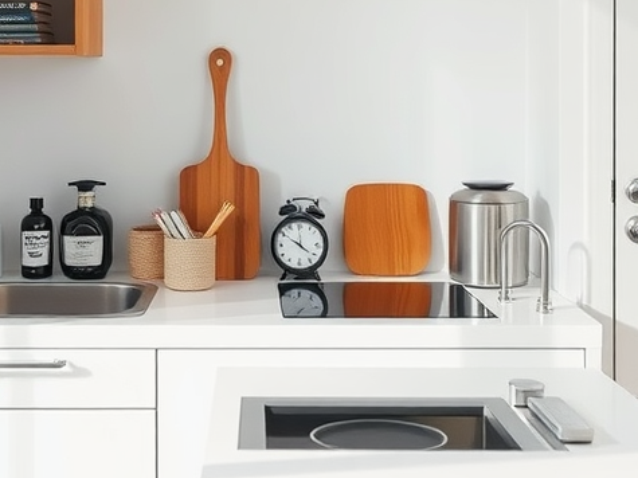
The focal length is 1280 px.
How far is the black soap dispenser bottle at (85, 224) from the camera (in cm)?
313.5
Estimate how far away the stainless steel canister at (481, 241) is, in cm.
307.0
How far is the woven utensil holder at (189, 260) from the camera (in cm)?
302.5
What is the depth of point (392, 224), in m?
3.26
